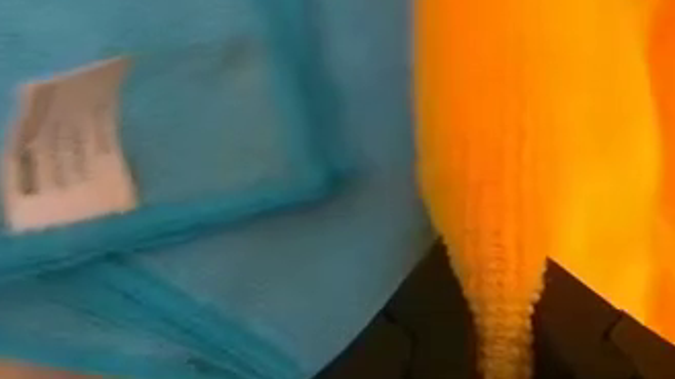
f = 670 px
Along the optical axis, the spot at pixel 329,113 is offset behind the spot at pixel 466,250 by 51 millimeters.
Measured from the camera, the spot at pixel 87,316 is 138 millimeters away.
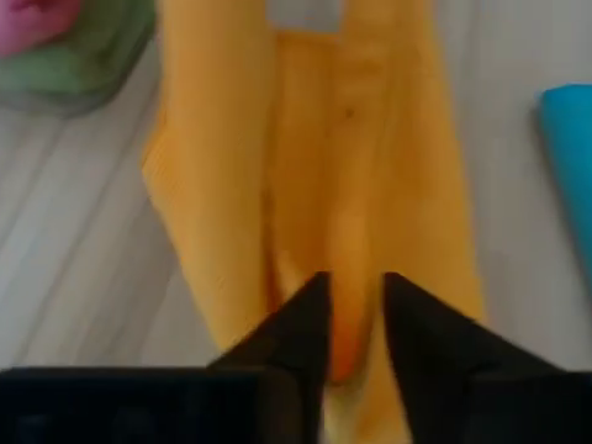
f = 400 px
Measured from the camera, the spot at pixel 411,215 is 151 millimeters away.
